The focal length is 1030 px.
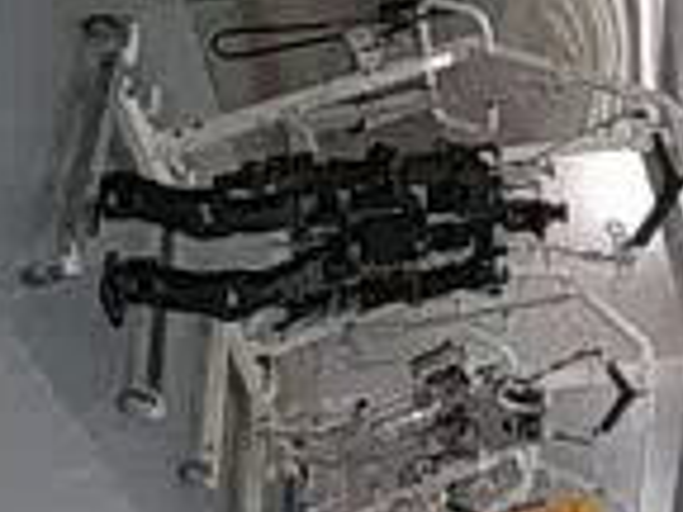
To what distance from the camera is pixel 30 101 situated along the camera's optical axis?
287.3 centimetres

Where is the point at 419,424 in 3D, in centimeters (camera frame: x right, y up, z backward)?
(30.9, -65.9, -398.0)

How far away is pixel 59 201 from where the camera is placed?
2.922 m

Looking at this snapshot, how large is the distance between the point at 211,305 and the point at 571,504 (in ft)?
11.673

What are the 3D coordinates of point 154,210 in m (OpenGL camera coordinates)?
(-0.505, 0.116, -2.945)

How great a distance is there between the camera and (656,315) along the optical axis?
271.31 inches

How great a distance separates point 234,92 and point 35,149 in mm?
2072

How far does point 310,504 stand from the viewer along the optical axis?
5140 millimetres

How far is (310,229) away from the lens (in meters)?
2.977

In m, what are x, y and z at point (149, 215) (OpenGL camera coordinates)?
(-0.520, 0.104, -2.955)

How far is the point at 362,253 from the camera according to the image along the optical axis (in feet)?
9.725

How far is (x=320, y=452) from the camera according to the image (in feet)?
14.269

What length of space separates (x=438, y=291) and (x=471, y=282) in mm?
126

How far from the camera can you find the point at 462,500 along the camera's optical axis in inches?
185.84

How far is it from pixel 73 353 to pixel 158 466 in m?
0.663

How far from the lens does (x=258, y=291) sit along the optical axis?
301.1 centimetres

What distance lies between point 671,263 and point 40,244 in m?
5.340
